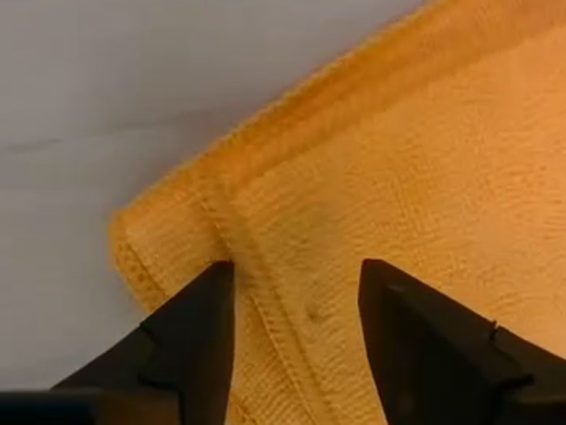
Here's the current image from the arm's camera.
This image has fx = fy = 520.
* **the spot at (513, 50) depth:** 0.124 m
* **distance camera to the spot at (169, 329):** 0.072 m
* **depth of the spot at (69, 72):** 0.104 m
